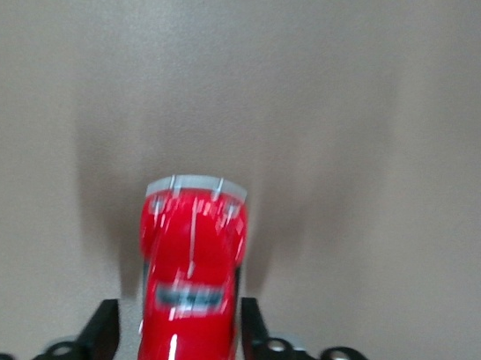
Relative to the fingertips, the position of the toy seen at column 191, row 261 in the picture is higher.
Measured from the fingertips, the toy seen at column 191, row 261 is 2 inches away.
